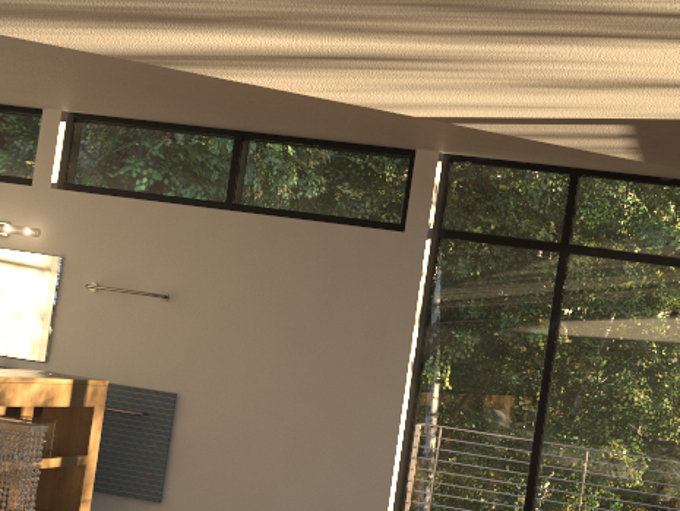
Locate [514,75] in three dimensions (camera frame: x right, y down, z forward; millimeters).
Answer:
(630, -649, 4687)

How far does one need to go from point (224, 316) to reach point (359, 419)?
1.06m

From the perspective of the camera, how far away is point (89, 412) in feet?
18.2

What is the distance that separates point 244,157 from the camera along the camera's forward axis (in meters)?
8.19

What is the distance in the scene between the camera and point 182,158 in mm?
8321

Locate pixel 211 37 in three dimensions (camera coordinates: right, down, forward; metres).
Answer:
(-0.40, -0.69, 4.30)

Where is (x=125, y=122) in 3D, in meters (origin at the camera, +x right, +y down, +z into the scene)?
(-1.33, -0.82, 8.46)

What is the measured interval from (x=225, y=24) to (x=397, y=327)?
376cm

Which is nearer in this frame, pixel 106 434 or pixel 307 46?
pixel 307 46

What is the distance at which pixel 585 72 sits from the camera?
463 cm

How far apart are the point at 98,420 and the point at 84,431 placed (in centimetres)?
8

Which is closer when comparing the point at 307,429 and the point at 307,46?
the point at 307,46

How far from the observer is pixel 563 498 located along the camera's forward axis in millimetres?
7354

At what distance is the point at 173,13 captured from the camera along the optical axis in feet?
13.3

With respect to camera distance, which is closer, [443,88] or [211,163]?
[443,88]

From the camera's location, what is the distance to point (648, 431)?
7.24 meters

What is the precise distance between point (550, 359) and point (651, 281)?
742mm

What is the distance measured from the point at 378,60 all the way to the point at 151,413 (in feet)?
13.5

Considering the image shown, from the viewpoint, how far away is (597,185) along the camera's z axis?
750cm

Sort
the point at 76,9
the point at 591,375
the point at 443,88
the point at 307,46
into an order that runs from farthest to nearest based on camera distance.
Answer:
the point at 591,375
the point at 443,88
the point at 307,46
the point at 76,9

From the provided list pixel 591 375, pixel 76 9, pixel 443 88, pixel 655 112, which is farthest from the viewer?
pixel 591 375

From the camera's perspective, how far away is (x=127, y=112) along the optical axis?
25.4 feet

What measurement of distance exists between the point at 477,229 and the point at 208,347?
1.80 metres
